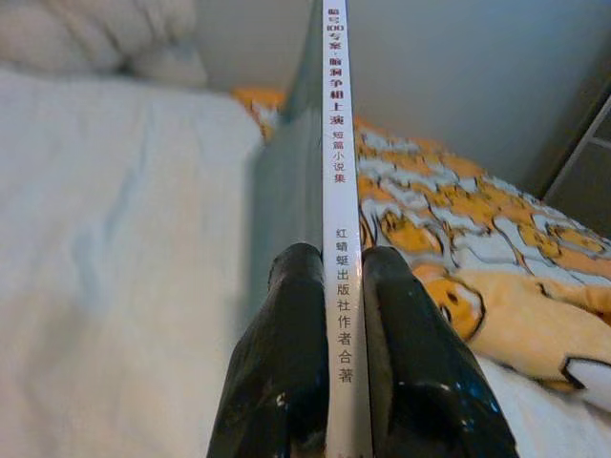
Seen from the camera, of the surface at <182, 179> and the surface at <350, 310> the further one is the surface at <182, 179>.
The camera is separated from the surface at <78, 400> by 0.24 metres.
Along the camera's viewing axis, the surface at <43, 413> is 0.23 metres out.
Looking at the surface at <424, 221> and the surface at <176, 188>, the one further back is the surface at <424, 221>.
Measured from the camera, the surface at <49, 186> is 0.43 metres away.
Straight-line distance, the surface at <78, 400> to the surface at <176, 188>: 0.31 metres.
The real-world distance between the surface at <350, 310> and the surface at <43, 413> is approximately 0.24 metres.
